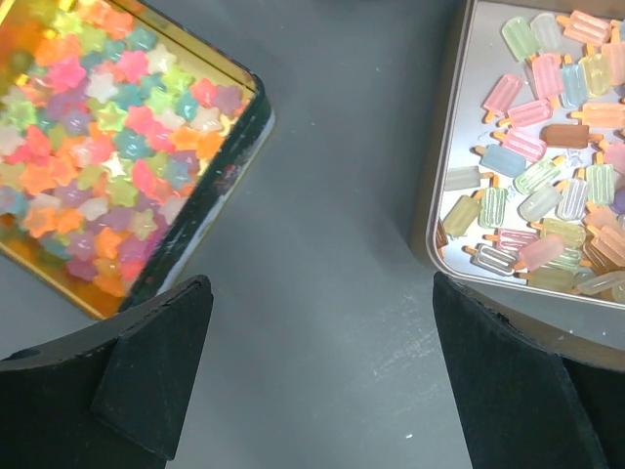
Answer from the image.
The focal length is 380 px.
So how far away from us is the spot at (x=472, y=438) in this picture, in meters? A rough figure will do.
0.11 m

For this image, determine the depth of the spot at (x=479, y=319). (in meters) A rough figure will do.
0.10 m

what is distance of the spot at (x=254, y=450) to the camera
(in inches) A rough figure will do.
11 in

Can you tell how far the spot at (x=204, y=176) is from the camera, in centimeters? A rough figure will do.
21 cm

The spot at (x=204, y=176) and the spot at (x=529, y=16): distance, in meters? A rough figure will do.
0.24 m

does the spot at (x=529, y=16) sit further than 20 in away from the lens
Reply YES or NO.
NO

